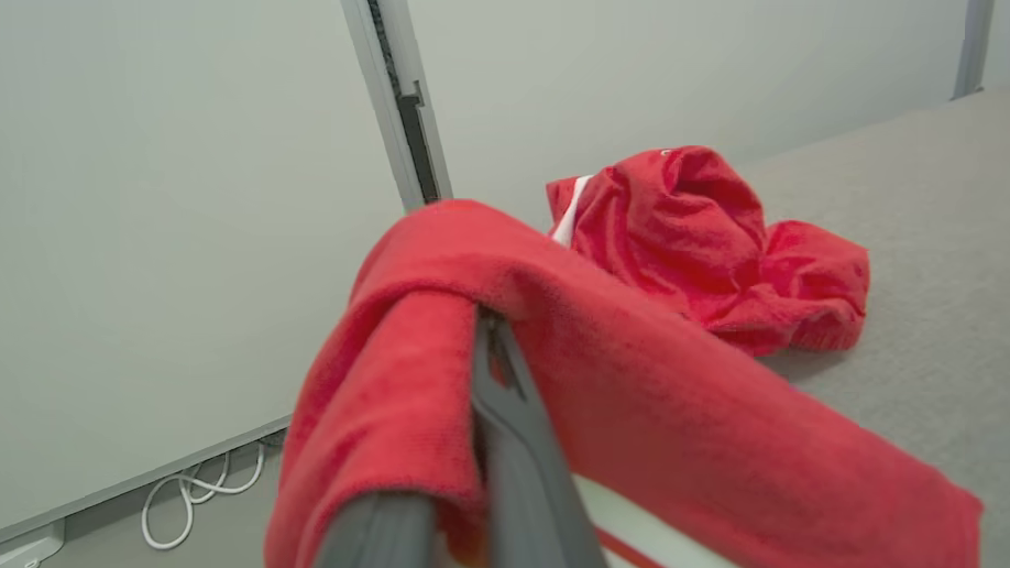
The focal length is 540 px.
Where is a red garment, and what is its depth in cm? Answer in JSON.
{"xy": [767, 282], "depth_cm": 28.5}
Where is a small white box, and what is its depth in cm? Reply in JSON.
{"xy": [19, 555], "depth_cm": 78.9}
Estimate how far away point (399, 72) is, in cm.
69.9
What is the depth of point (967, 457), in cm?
23.1
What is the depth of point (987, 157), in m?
0.449
